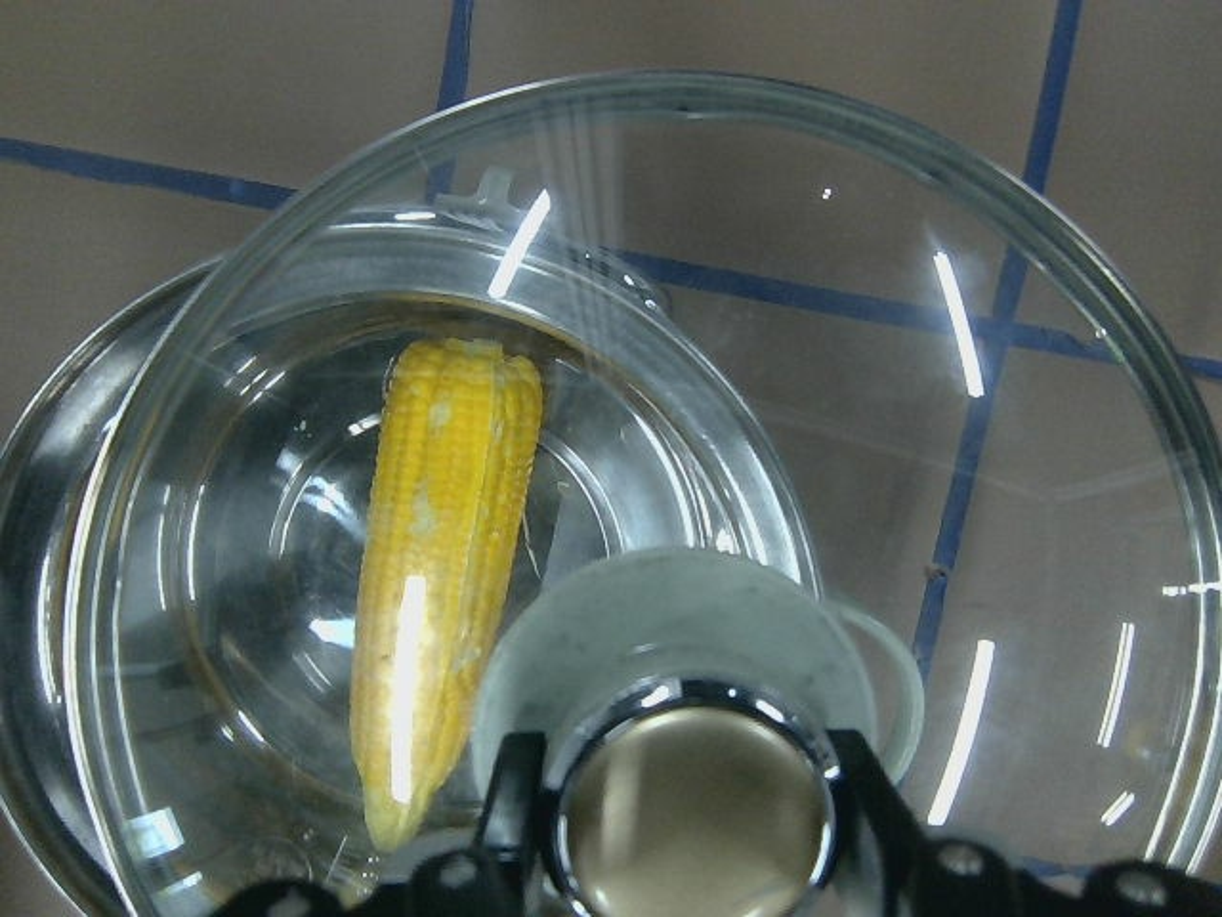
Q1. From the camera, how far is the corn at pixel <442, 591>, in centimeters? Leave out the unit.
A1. 28.5

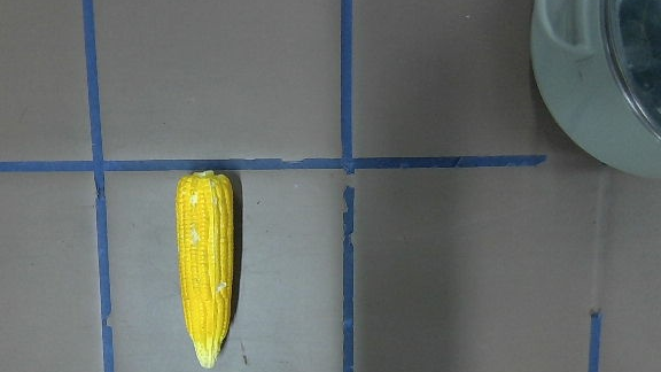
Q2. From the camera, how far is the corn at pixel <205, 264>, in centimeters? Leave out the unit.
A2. 47.2

